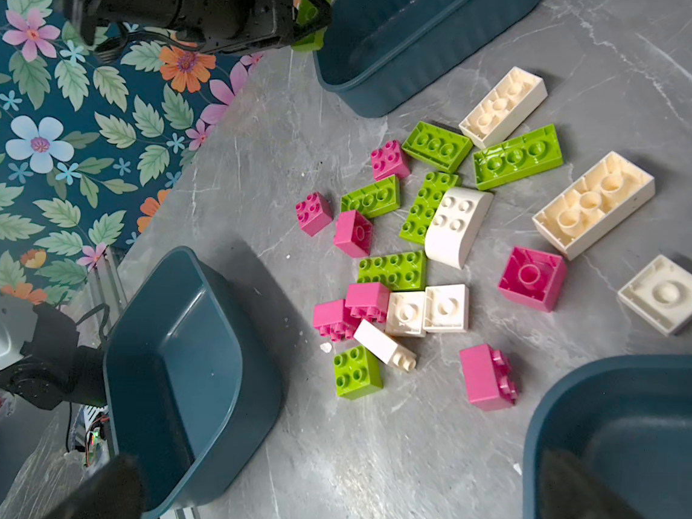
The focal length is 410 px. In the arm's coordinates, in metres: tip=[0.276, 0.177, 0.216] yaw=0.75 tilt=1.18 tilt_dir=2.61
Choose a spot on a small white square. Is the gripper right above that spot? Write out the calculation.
Small white square: pixel (666, 295)
Spot straight below the gripper: (535, 515)
Error right in the image ≈ 0.100 m
Error up in the image ≈ 0.094 m
Image right, in the arm's axes = (cos(yaw), sin(yaw)) = (cos(0.75), sin(0.75)) = (0.732, 0.682)
Image up, in the arm's axes = (-sin(yaw), cos(yaw)) = (-0.682, 0.732)
Move = error right × image right + error up × image up = 0.100 × (0.732, 0.682) + 0.094 × (-0.682, 0.732) = (0.009, 0.137) m
Target = tip + move = (0.276, 0.177) + (0.009, 0.137) = (0.285, 0.314) m
Distance to move = √(0.009² + 0.137²) = 0.137 m
Lined up (within 0.02 m)? 0.137 ≥ 0.02, so no
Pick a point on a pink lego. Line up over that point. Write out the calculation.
Pink lego: pixel (537, 270)
Spot straight below the gripper: (535, 515)
Error right in the image ≈ 0.042 m
Error up in the image ≈ 0.126 m
Image right, in the arm's axes = (cos(yaw), sin(yaw)) = (cos(0.75), sin(0.75)) = (0.732, 0.682)
Image up, in the arm's axes = (-sin(yaw), cos(yaw)) = (-0.682, 0.732)
Move = error right × image right + error up × image up = 0.042 × (0.732, 0.682) + 0.126 × (-0.682, 0.732) = (-0.055, 0.121) m
Target = tip + move = (0.276, 0.177) + (-0.055, 0.121) = (0.221, 0.298) m
Distance to move = √((-0.055)² + 0.121²) = 0.133 m
Already lined up (within 0.02 m)? 0.133 ≥ 0.02, so no
